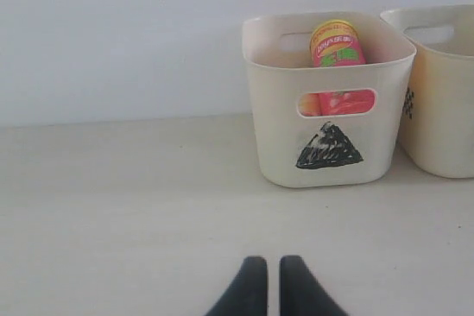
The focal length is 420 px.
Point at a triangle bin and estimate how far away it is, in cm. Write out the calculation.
Location: (277, 129)
Endpoints: (251, 103), (405, 94)
Size in pixels = √((405 - 251)² + (103 - 94)²) = 154 px
True size ≈ 15.6 cm
Depth = focal length × true size / size in pixels = 420 × 15.6 / 154 = 42.5 cm
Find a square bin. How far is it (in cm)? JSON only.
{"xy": [450, 121], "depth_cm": 45.2}
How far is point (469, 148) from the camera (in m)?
0.462
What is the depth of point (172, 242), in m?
0.417
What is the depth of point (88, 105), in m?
0.663
